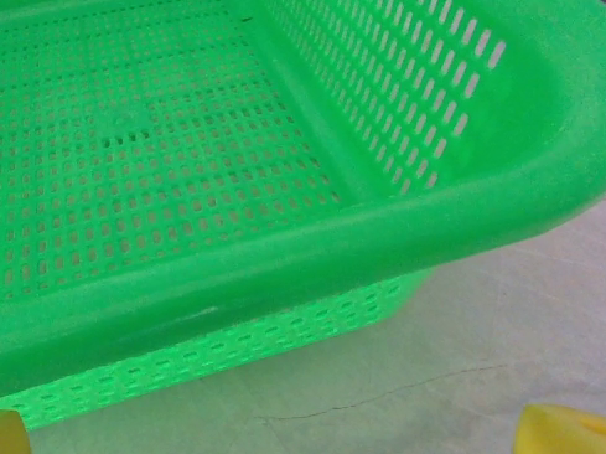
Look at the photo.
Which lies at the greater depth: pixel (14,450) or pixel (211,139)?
pixel (211,139)

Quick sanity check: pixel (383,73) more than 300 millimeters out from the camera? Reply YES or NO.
NO

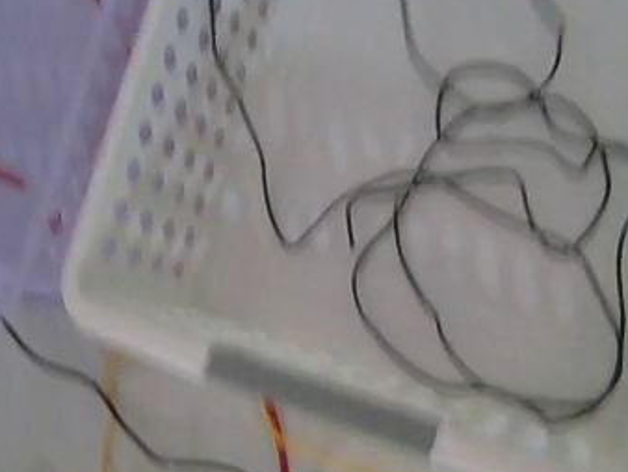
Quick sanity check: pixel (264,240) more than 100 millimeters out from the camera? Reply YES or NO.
YES

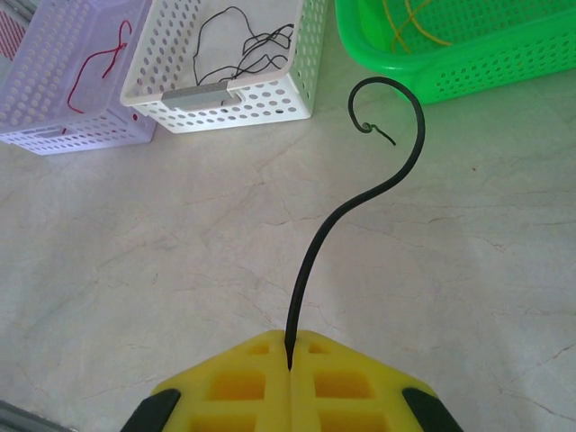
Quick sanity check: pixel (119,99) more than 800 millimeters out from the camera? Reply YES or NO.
NO

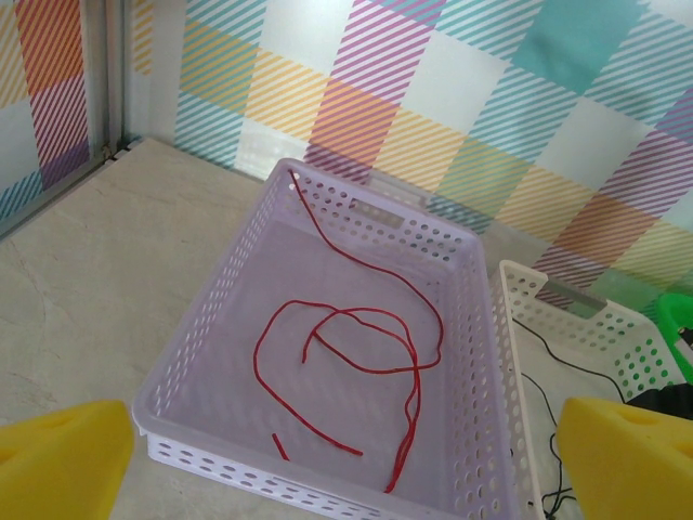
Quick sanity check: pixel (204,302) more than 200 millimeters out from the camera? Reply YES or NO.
YES

